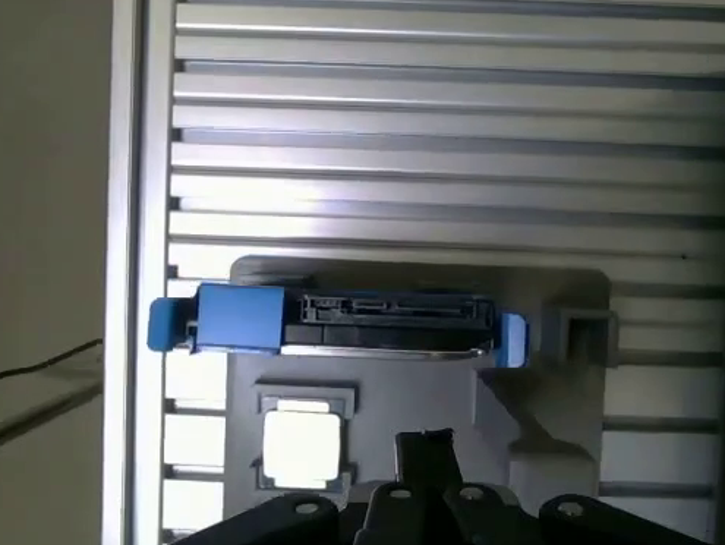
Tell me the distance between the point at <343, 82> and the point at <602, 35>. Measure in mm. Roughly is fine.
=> 153 mm
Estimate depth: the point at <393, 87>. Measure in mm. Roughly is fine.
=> 339 mm
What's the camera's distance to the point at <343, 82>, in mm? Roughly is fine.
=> 340 mm
